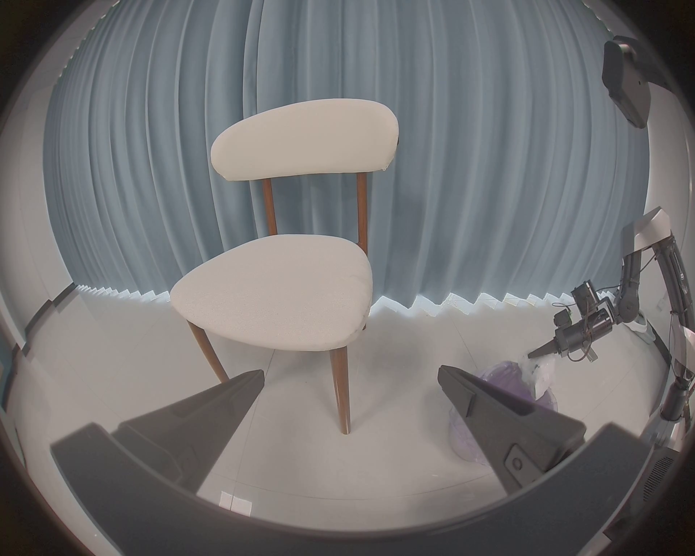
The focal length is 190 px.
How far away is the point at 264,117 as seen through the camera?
33.5 cm

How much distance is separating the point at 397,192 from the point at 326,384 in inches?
29.05

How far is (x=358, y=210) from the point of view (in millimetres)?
508

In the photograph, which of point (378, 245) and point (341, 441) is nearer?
point (341, 441)

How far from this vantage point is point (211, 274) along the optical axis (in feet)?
1.125

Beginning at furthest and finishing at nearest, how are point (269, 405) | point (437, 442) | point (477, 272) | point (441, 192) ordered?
point (477, 272), point (441, 192), point (269, 405), point (437, 442)

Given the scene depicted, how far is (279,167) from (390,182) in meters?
0.411

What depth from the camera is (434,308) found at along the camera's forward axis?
3.002 feet

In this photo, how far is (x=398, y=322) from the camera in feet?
2.768

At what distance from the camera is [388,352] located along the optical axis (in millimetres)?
704

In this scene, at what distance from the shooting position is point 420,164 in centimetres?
55.6

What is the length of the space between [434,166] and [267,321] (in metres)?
0.674

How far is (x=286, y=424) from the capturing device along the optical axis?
46.0 centimetres

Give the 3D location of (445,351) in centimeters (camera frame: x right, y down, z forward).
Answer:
(40.4, 29.9, 68.8)

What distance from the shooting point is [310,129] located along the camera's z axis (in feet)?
1.122

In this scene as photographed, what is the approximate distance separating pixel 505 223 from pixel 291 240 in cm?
86.6

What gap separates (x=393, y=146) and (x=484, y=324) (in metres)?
0.907

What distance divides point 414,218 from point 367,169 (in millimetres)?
350

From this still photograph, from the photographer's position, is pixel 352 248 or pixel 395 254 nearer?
pixel 352 248

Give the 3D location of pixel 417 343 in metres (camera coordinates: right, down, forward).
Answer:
(0.293, 0.270, 0.735)

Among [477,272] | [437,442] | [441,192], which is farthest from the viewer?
[477,272]

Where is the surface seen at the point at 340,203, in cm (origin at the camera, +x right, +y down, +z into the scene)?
(-2.7, -28.5, 68.7)
